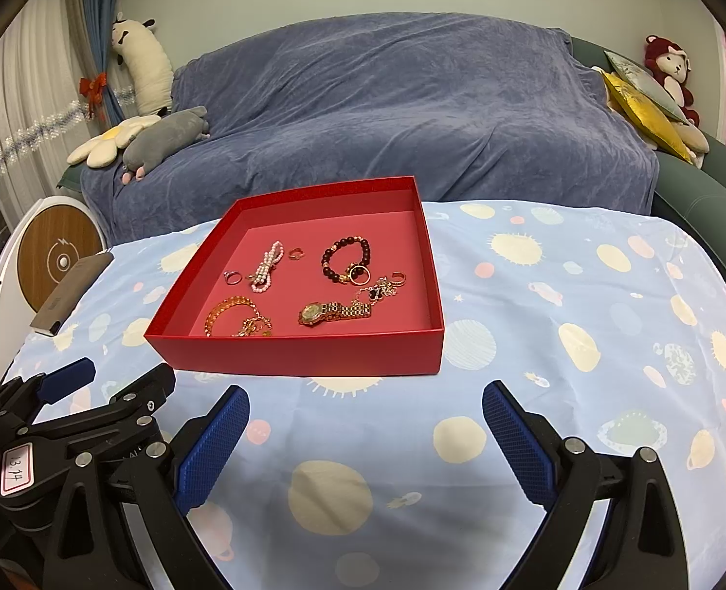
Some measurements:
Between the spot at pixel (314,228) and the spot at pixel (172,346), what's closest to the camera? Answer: The spot at pixel (172,346)
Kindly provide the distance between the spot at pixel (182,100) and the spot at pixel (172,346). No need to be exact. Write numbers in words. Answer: Sixty-four inches
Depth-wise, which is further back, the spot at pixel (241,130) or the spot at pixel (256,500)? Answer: The spot at pixel (241,130)
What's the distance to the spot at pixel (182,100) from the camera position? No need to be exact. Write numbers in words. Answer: Forty-four inches
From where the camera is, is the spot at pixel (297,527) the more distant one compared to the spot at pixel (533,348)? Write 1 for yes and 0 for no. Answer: 0
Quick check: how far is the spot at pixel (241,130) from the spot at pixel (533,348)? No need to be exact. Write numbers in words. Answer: Fifty inches
